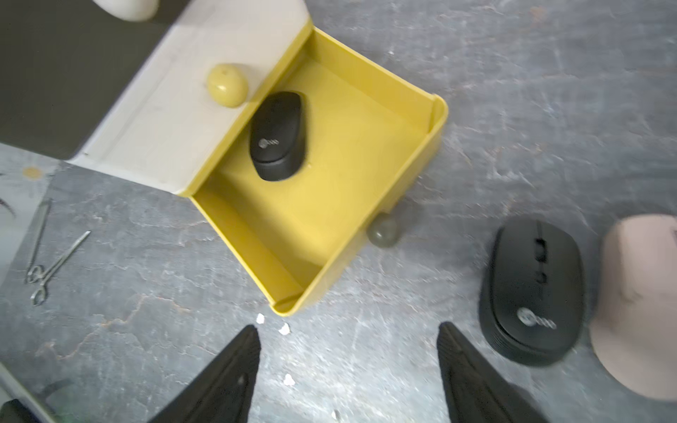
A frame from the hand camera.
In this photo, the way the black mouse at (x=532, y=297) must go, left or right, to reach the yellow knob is left.
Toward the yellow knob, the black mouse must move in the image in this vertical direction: up.
